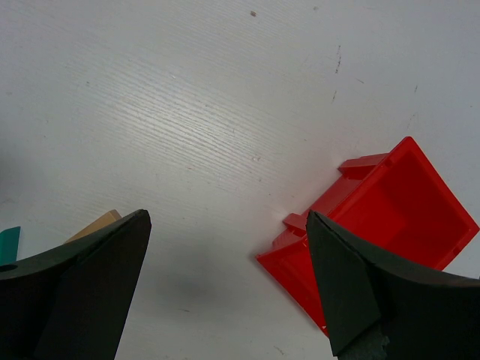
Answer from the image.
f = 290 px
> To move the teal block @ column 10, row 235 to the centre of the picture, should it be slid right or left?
Right.
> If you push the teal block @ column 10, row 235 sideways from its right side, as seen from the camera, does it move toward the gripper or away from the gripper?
Away from the gripper.
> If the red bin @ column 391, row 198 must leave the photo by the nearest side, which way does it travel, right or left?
Right.
